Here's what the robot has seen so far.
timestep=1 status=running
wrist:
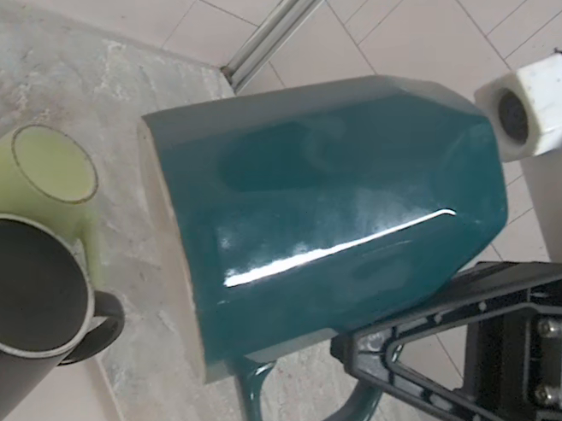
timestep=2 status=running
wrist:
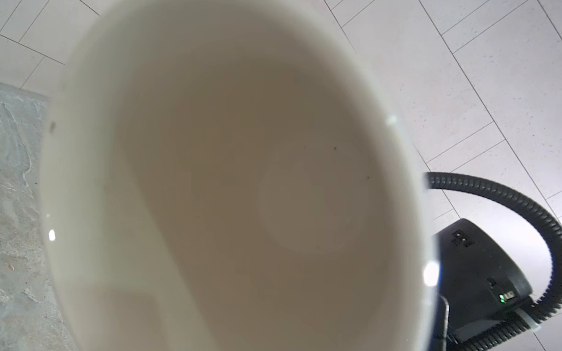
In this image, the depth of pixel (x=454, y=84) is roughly seventy-one centimetres.
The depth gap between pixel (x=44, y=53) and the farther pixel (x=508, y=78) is sixteen centimetres.
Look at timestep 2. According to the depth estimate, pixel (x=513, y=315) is twenty-one centimetres from the camera.
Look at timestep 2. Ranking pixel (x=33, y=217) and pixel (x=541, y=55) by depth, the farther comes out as pixel (x=541, y=55).
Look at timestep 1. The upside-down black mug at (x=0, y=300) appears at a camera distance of twenty-seven centimetres.
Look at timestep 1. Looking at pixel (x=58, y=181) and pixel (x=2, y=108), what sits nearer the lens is pixel (x=58, y=181).
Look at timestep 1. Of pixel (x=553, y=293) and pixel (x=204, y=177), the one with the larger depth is pixel (x=553, y=293).
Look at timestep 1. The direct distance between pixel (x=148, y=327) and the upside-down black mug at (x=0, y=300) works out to twenty-one centimetres.
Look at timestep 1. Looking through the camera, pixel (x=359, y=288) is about seventeen centimetres away.
